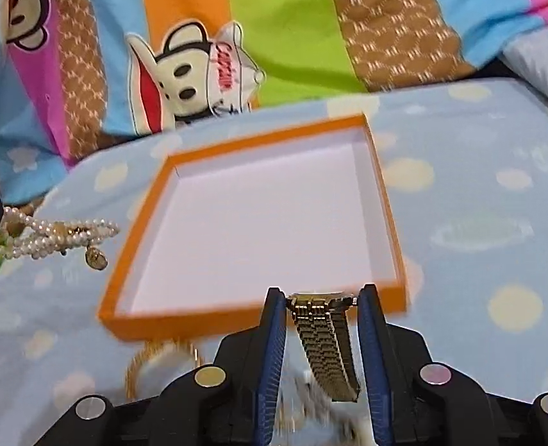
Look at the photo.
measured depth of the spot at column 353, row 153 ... 36.2 centimeters
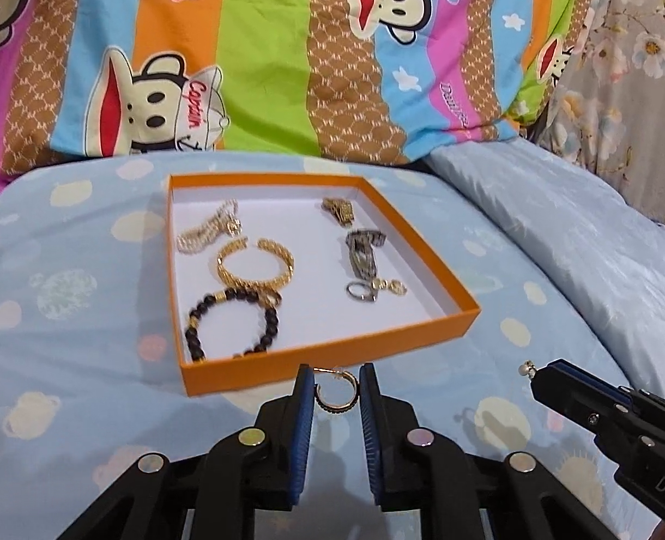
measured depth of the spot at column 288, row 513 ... 12.9 centimeters
